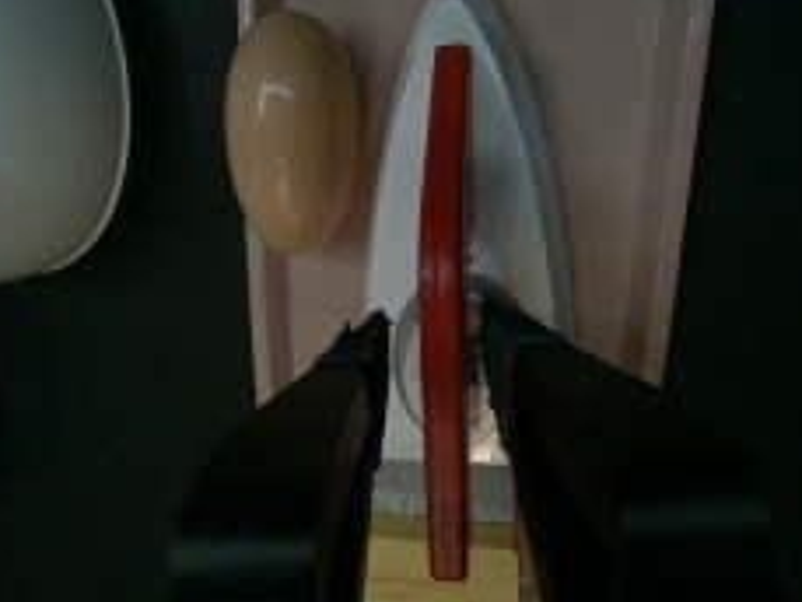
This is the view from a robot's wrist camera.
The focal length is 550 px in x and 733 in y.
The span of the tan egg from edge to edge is four centimetres.
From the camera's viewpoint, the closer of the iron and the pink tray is the iron.
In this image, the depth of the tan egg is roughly sixteen centimetres.
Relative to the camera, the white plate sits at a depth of seventeen centimetres.
